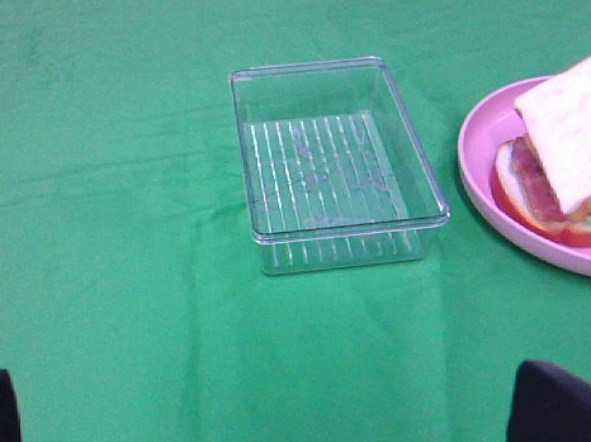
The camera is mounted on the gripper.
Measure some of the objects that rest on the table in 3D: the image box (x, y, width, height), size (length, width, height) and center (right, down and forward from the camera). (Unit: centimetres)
- clear plastic container: [231, 57, 218, 218], [18.9, 13.1, 4.4], [2.5, -4.8, 49.7] cm

